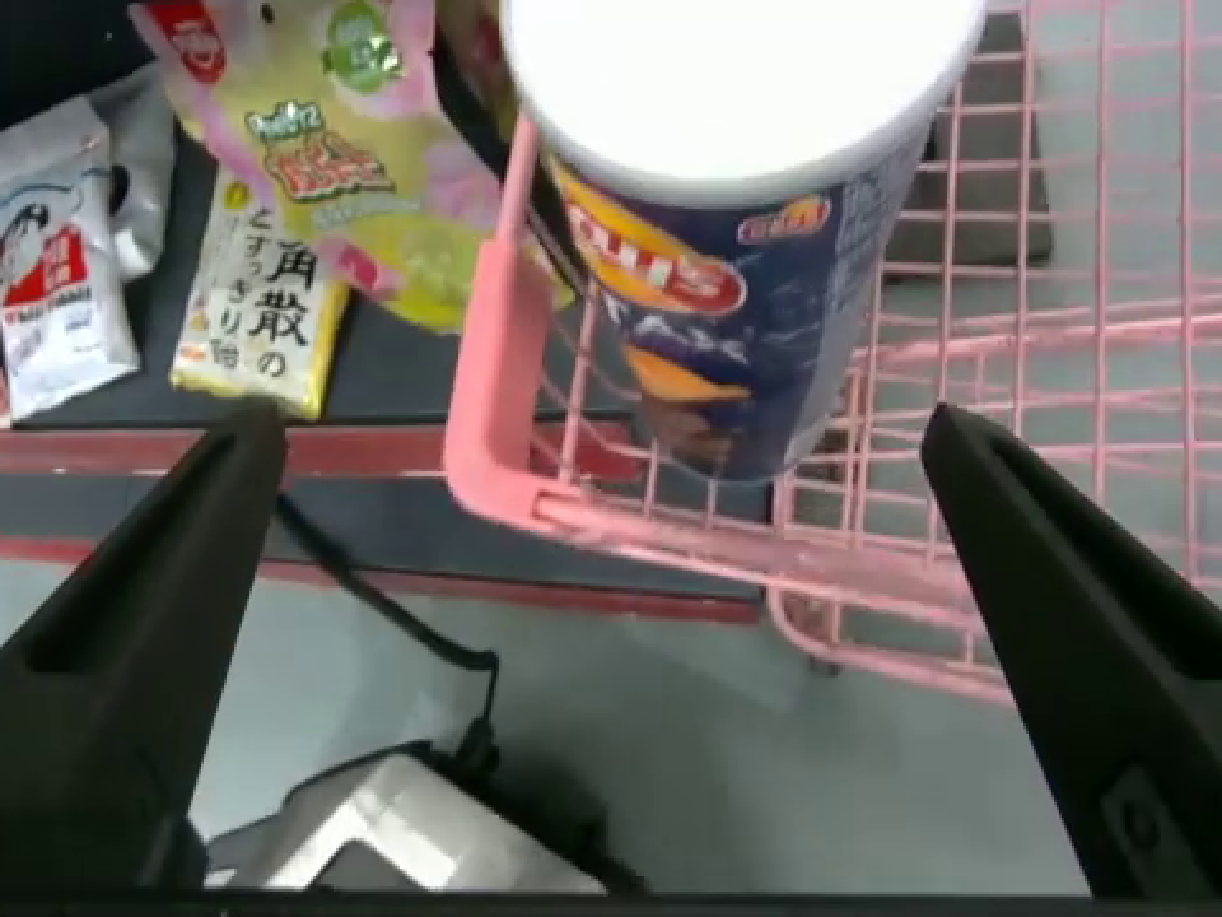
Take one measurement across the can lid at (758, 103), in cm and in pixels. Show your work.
True span ≈ 6.2 cm
Edge pixels: (525, 103), (940, 103)
Span in the image = 940 - 525 = 415 px
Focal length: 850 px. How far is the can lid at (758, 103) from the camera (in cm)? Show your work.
Distance from the camera = focal length × true span / span in the image = 850 × 6.2 / 415 = 12.7 cm
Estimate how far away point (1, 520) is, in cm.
128.2
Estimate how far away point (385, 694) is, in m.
1.03
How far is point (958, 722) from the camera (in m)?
0.78
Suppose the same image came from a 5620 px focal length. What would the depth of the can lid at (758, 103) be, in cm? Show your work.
Distance from the camera = focal length × true span / span in the image = 5620 × 6.2 / 415 = 84.0 cm
